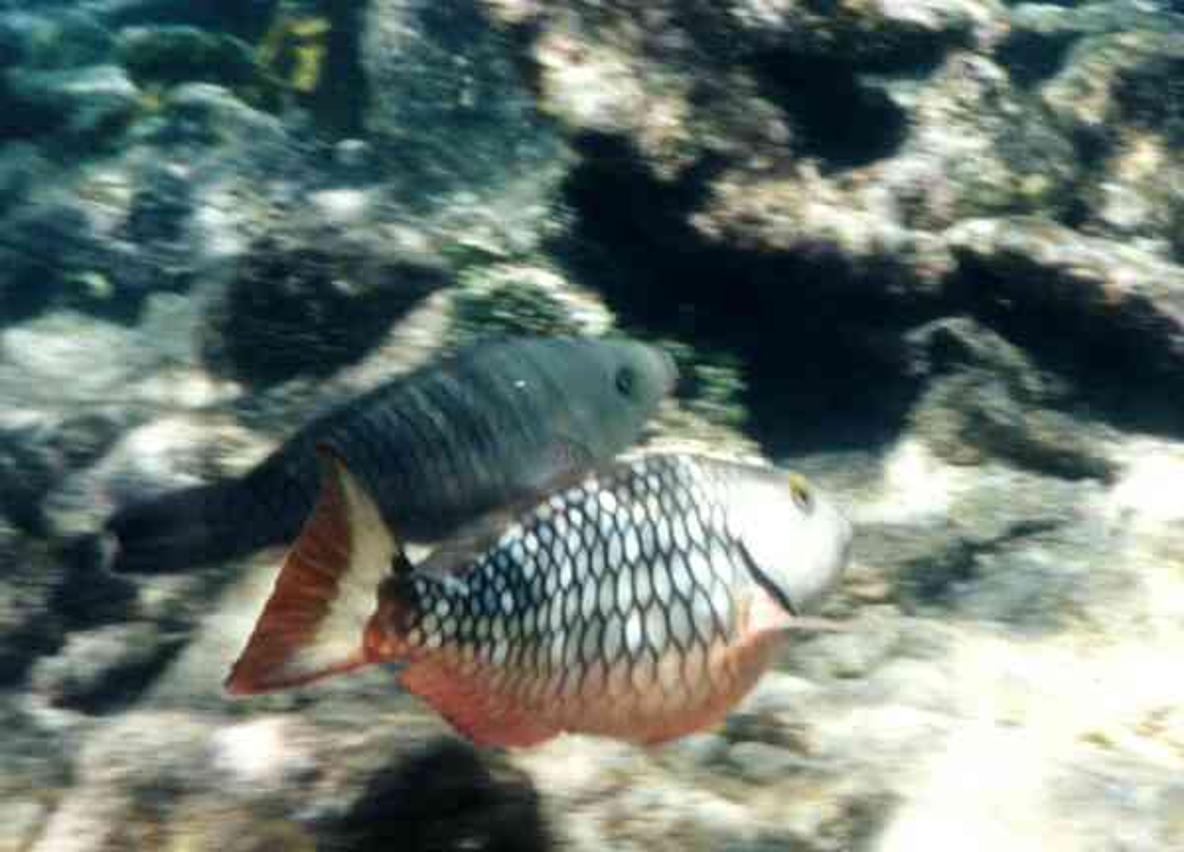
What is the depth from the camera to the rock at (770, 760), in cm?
244.9
